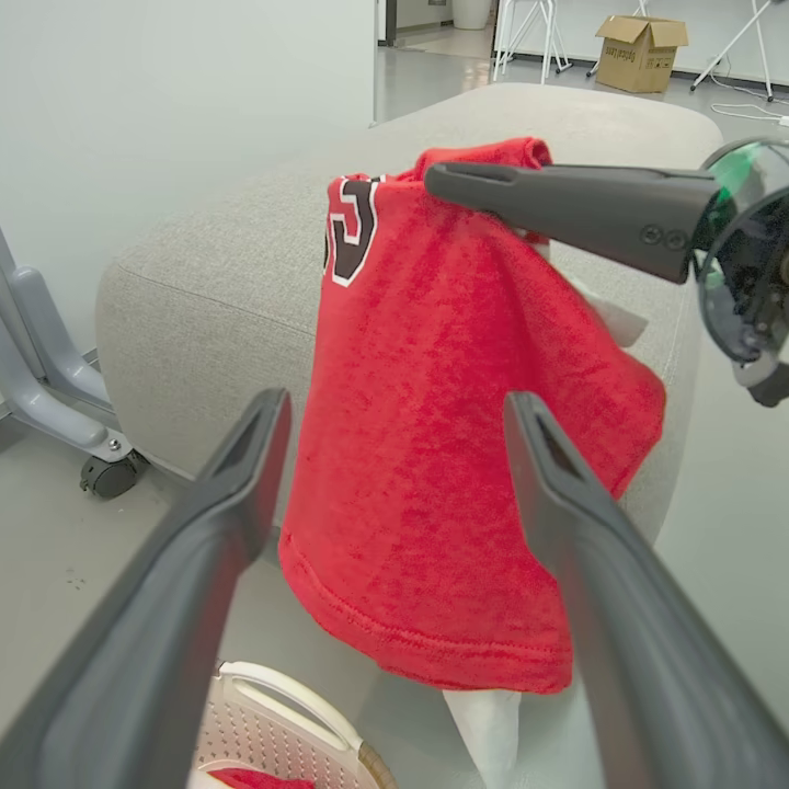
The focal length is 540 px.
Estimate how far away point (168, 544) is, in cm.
6.8
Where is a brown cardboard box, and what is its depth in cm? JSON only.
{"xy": [647, 39], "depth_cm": 293.1}
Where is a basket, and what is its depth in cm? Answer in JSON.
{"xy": [276, 732], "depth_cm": 39.0}
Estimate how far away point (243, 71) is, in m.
0.916
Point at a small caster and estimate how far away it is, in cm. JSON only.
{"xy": [105, 478], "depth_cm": 67.2}
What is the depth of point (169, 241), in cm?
50.9
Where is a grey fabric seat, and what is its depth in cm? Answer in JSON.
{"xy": [208, 292], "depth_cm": 46.0}
